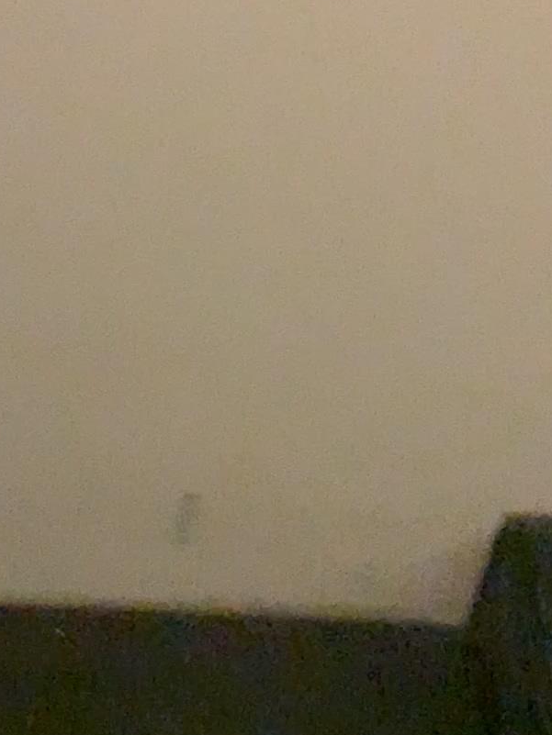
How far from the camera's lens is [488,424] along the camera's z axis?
3.89 feet

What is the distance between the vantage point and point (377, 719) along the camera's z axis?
1320mm

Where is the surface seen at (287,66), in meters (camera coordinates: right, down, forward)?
(0.01, -0.19, 0.91)

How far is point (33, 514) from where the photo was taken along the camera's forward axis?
1.26m

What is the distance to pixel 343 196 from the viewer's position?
99 cm

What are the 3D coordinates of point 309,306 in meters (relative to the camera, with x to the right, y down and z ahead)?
(0.02, -0.04, 1.08)

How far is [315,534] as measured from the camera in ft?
4.25

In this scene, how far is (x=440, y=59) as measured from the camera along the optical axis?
91cm

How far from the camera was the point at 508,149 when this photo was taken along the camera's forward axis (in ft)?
3.16

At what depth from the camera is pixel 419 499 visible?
126 centimetres

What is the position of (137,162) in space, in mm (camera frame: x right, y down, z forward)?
(-92, -136, 968)

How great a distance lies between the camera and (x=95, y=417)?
117 cm
